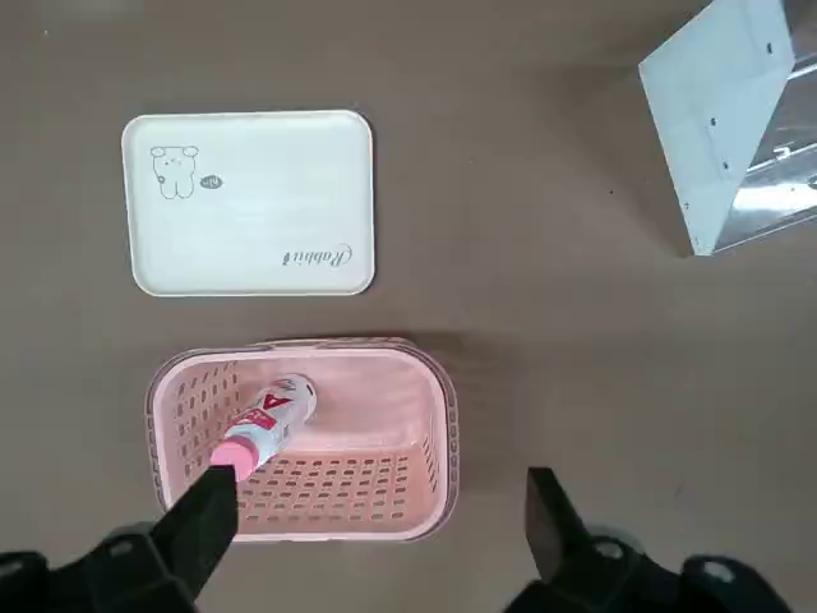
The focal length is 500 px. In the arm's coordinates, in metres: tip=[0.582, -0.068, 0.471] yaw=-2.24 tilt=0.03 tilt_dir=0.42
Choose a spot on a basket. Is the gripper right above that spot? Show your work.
Basket: pixel (333, 496)
Going straight down, the gripper lands at: (419, 311)
Offset right in the picture: about -0.096 m
Offset up in the picture: about -0.200 m
Picture right, in the arm's axes = (cos(yaw), sin(yaw)) = (cos(-2.24), sin(-2.24)) = (-0.620, -0.784)
Picture up, in the arm's axes = (-sin(yaw), cos(yaw)) = (0.784, -0.620)
Move = offset right * picture right + offset up * picture up = -0.096 * (-0.620, -0.784) + (-0.200) * (0.784, -0.620) = (-0.097, 0.199) m
Target = tip + move = (0.582, -0.068) + (-0.097, 0.199) = (0.485, 0.131) m
Length of the move = sqrt((-0.097)^2 + 0.199^2) = 0.221 m
Lined up (within 0.02 m)? 0.221 >= 0.02, so no
